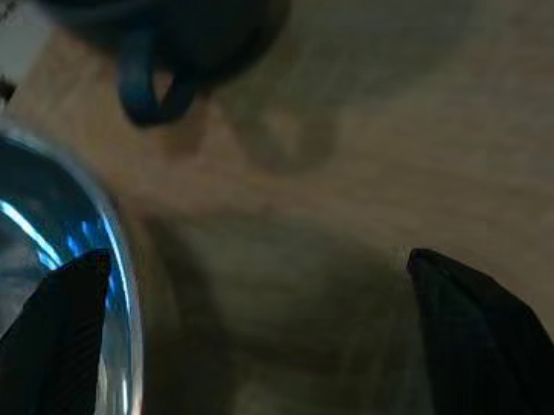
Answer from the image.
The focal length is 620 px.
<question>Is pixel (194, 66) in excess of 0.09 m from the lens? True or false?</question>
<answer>True.</answer>
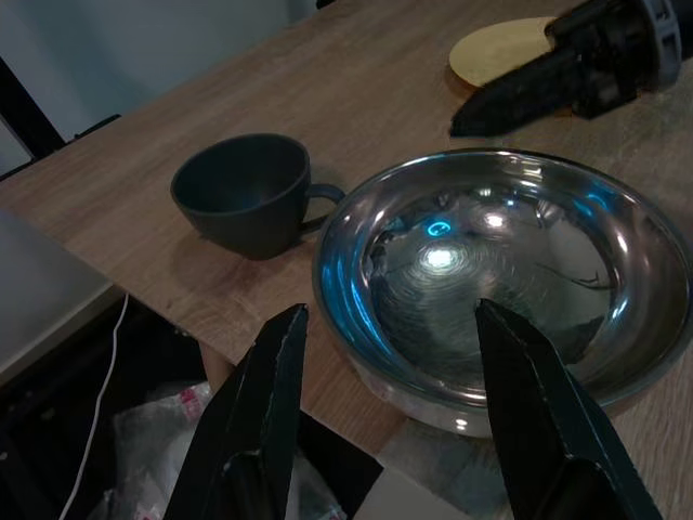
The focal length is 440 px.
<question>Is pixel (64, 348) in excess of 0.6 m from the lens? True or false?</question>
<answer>True.</answer>
